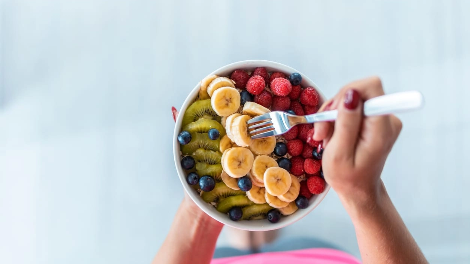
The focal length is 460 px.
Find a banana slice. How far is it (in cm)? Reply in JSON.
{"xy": [237, 161], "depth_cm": 45.8}
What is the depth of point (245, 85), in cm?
49.5
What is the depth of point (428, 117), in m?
0.62
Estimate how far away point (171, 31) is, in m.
0.61
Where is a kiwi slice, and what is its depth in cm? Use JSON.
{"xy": [219, 193], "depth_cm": 48.1}
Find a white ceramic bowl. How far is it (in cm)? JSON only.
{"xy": [194, 192], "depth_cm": 47.7}
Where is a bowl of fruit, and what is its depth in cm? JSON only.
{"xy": [246, 160], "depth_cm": 46.3}
